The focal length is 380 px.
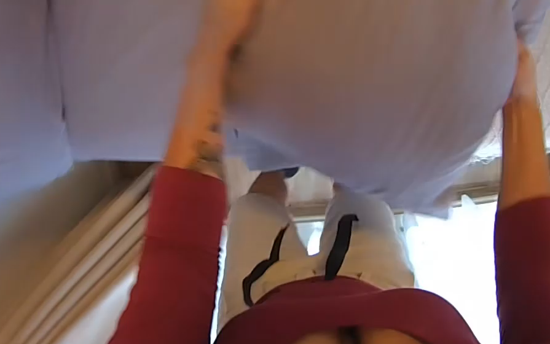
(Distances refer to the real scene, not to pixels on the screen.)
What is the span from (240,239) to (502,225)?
47.3 centimetres

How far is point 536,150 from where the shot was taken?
37.5 centimetres

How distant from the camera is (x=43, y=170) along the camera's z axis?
69.6 centimetres

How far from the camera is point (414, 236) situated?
110.2cm

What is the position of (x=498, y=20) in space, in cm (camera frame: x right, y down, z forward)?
(23.9, -15.5, 32.7)

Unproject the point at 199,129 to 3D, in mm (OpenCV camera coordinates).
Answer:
(-73, -41, 361)

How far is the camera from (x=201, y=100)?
36.2 cm

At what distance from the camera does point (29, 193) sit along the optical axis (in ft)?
2.316

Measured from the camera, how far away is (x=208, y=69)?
0.361 meters

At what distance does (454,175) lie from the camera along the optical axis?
1.441 feet

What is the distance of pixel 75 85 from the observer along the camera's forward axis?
659 mm

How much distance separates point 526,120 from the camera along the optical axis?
1.243ft

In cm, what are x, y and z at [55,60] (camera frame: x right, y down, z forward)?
(-43.9, -20.9, 63.4)

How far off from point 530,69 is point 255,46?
331mm
